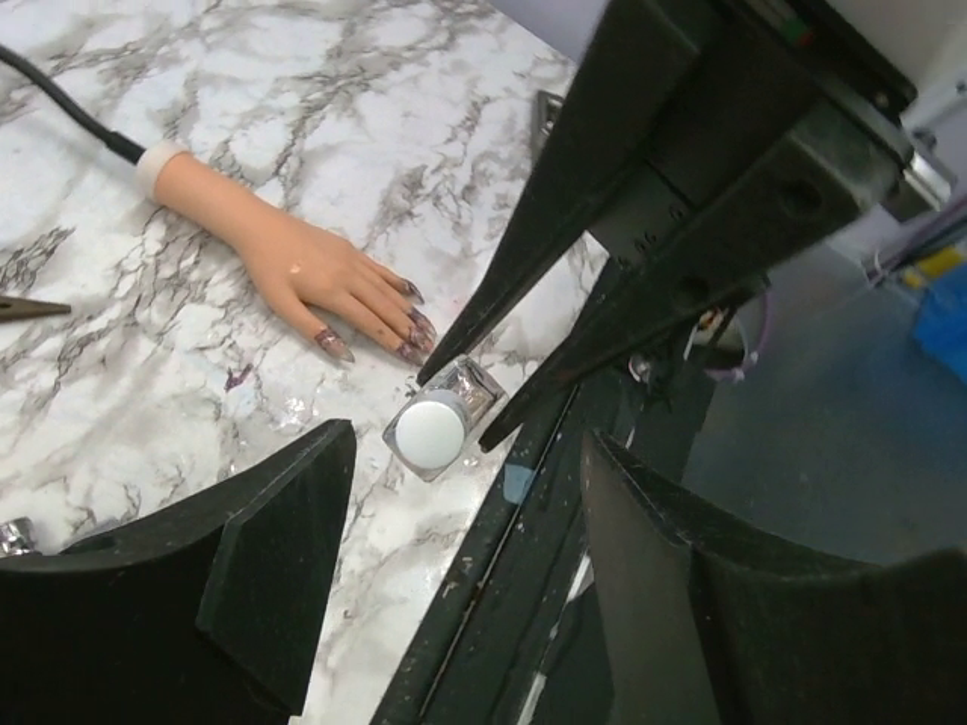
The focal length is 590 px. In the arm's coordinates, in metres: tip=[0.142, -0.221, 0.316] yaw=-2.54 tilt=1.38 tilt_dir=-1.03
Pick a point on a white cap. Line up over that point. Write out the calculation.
White cap: pixel (431, 434)
Going straight down, the gripper lands at: (340, 596)
Gap right in the image ≈ -0.011 m, ignoring height (the point only appears right of the landing spot because of the viewpoint)
Gap up in the image ≈ -0.004 m
Image right, in the arm's axes = (cos(yaw), sin(yaw)) = (cos(-2.54), sin(-2.54)) = (-0.824, -0.566)
Image up, in the arm's axes = (-sin(yaw), cos(yaw)) = (0.566, -0.824)
Move = gap right × image right + gap up × image up = -0.011 × (-0.824, -0.566) + (-0.004) × (0.566, -0.824) = (0.007, 0.010) m
New position = tip + move = (0.142, -0.221) + (0.007, 0.010) = (0.149, -0.211) m
Distance to move = √(0.007² + 0.010²) = 0.012 m
Lined up before the move (within 0.02 m)? 0.012 < 0.02, so yes
